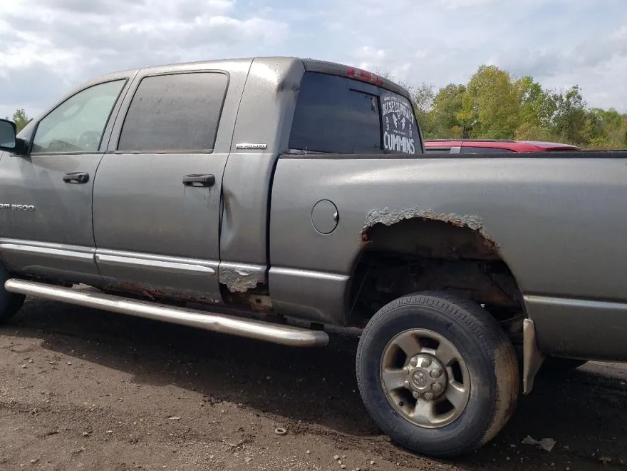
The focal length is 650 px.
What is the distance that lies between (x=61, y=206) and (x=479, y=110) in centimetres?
4799

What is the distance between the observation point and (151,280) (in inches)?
174

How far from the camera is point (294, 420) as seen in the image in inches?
151

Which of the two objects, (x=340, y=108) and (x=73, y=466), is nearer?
(x=73, y=466)

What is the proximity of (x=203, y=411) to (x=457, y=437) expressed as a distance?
157 centimetres

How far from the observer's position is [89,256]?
4.73m

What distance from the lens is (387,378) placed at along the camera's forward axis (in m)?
3.40

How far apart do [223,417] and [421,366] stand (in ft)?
4.23

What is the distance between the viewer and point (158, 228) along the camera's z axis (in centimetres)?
431

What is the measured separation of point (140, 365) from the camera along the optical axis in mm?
4775

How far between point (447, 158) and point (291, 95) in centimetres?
121

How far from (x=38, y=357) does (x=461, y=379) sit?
3.24 meters

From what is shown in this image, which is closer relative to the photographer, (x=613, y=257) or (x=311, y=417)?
(x=613, y=257)

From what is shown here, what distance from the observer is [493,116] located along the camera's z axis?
48.9 m

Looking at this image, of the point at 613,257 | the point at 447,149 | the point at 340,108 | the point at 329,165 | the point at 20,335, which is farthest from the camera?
the point at 447,149

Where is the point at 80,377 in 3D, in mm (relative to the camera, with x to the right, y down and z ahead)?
(-1592, 970, 4517)

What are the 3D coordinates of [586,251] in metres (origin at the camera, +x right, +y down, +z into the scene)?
(1.21, 0.07, 2.85)

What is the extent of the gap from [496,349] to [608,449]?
3.27 feet

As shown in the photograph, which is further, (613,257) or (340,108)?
(340,108)

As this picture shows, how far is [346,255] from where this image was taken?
353cm

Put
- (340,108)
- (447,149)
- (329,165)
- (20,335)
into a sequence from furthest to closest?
(447,149) > (20,335) > (340,108) > (329,165)

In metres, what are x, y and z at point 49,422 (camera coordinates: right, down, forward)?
(-1.50, 1.06, 3.76)

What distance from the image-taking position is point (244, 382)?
4451mm
